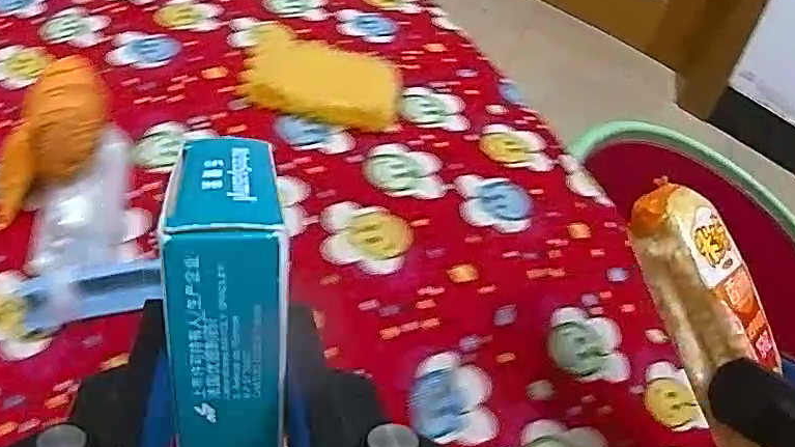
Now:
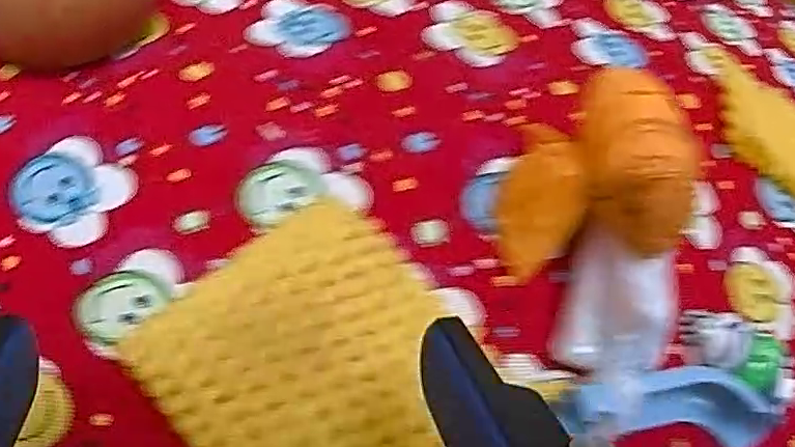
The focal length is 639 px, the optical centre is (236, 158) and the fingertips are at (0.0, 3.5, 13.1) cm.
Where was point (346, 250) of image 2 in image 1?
out of view
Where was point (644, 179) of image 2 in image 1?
[40, 129]
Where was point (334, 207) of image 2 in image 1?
out of view
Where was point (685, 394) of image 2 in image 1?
[133, 282]
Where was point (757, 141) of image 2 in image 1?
[269, 87]
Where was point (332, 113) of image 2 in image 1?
out of view
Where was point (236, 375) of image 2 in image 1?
out of view
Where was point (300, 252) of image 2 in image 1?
out of view
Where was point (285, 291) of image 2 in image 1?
out of view
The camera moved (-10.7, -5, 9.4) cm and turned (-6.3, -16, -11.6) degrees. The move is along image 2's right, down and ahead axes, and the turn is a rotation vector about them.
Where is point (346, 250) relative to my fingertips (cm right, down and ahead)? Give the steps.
In image 1: out of view, so can't triangulate
Estimated depth ≈ 16.4 cm
Right of the camera = (x − centre x) × depth ÷ focal length = (346 − 236) × 16.4 ÷ 639 = 2.8 cm
Down from the camera = (y − centre y) × depth ÷ focal length = (250 − 158) × 16.4 ÷ 639 = 2.4 cm
Offset = (right, down, depth) − fingertips = (2.8, 2.4, 16.4) − (0.0, 3.5, 13.1) = (2.8, -1.1, 3.3) cm
Would the fingertips close on that exact spot? no
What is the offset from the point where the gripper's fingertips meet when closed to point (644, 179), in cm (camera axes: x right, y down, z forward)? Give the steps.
In image 1: (40, 129)
Lens distortion: too large to triangulate
Estimated depth ≈ 14.1 cm
Right of the camera ≈ 10.6 cm
Down from the camera ≈ 0.6 cm
Offset = (right, down, depth) − fingertips = (10.6, 0.6, 14.1) − (0.0, 3.5, 13.1) = (10.6, -2.9, 1.0) cm
Would the fingertips close on that exact spot? no
